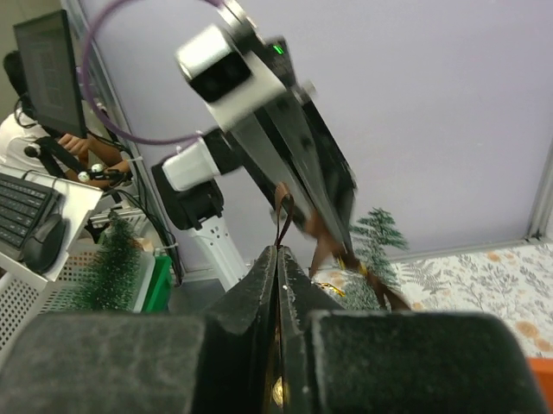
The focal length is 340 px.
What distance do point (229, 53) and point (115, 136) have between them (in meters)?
0.646

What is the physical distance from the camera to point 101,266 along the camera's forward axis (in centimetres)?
71.0

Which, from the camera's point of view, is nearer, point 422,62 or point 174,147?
point 422,62

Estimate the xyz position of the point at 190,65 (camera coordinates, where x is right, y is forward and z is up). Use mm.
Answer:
(-60, 227, 98)

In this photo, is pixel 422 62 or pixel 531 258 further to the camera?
pixel 531 258

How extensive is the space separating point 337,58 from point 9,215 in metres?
0.740

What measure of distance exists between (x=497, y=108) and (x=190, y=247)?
0.853 meters

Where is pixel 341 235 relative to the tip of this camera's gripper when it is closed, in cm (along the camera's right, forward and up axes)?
(4.1, 6.5, 0.4)

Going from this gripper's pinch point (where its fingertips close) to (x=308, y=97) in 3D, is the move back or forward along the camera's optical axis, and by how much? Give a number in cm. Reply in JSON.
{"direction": "forward", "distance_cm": 11.3}

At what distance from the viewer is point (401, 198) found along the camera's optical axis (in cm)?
90.0

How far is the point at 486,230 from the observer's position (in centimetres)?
96.1

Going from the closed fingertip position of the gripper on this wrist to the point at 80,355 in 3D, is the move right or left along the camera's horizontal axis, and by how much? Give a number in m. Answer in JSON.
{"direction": "left", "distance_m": 0.017}

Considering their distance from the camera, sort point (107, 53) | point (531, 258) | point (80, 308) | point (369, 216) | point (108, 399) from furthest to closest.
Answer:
point (531, 258), point (107, 53), point (80, 308), point (369, 216), point (108, 399)

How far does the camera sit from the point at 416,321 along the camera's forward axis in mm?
33

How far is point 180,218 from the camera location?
0.589m

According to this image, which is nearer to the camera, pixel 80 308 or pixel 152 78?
pixel 80 308

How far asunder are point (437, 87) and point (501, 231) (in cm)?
48.9

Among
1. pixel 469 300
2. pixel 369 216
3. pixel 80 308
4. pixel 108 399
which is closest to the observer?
pixel 108 399

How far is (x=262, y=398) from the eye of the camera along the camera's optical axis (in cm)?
6.9

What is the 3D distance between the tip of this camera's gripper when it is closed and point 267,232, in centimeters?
80.5

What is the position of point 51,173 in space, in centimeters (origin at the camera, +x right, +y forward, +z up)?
(-88.0, 128.9, 14.2)

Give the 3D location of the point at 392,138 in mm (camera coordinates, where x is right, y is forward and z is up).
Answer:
(271, 811, 174)

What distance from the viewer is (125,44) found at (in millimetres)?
691

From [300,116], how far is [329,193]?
5.9 centimetres

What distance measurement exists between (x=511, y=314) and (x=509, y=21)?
0.613 m

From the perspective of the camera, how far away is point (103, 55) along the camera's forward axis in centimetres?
70.0

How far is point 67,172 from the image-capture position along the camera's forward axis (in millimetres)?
1334
